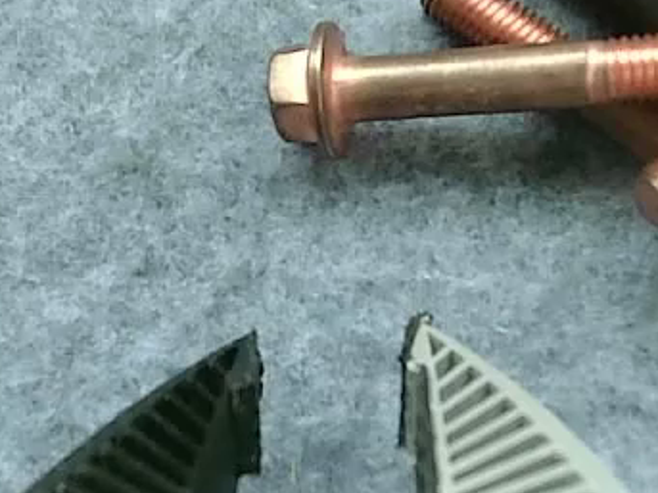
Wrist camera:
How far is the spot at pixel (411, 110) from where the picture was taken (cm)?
around 12.7 cm
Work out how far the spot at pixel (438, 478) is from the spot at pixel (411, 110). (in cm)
around 5.5 cm
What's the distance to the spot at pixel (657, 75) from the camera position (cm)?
around 11.8 cm
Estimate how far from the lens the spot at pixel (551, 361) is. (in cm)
around 13.6 cm
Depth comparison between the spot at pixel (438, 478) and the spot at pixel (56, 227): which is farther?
the spot at pixel (56, 227)
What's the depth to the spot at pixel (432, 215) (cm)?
around 13.9 cm
